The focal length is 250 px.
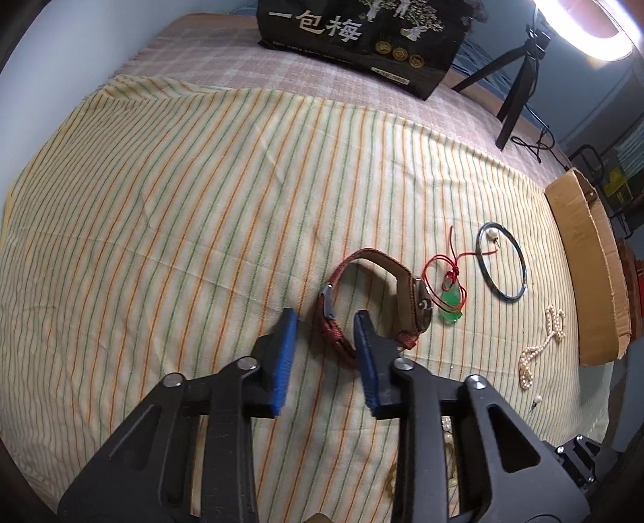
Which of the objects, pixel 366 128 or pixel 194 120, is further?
pixel 366 128

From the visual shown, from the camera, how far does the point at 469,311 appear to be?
0.484 feet

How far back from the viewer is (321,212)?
5.87 inches

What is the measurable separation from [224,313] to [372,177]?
0.427 feet

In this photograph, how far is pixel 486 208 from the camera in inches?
7.37

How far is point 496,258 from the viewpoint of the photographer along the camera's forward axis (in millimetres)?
170

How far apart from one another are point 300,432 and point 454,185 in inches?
8.36

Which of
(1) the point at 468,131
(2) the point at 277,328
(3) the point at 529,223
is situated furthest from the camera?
(1) the point at 468,131

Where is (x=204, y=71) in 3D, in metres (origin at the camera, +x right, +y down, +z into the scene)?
(-0.124, -0.192, 0.185)

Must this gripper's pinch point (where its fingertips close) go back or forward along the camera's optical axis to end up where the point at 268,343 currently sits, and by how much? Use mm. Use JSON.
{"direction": "back", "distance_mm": 39}

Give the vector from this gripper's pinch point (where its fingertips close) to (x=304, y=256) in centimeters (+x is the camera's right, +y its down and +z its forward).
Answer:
(-1.0, -3.3, 0.6)

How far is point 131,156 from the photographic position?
13.2 cm

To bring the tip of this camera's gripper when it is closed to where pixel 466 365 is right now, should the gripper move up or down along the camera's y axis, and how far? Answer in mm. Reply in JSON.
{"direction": "down", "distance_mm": 39}

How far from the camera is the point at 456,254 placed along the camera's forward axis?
0.161 metres

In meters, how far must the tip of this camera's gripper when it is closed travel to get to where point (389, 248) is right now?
0.060

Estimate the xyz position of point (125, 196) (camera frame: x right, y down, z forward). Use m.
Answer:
(-0.130, -0.038, 0.122)

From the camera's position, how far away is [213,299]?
0.117m

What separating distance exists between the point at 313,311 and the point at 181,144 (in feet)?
0.479

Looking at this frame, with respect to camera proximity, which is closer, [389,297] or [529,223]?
[389,297]

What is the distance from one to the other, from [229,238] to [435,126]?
233 millimetres

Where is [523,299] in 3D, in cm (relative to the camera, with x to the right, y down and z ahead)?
(17.6, 4.0, 16.2)

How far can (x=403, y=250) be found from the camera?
15.2cm

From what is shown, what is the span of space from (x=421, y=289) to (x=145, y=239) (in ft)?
0.515

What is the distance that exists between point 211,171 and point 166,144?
1.96 inches

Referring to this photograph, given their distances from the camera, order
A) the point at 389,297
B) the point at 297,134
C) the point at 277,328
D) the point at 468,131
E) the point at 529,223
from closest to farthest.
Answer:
the point at 277,328
the point at 389,297
the point at 297,134
the point at 529,223
the point at 468,131

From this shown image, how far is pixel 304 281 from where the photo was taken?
132 mm
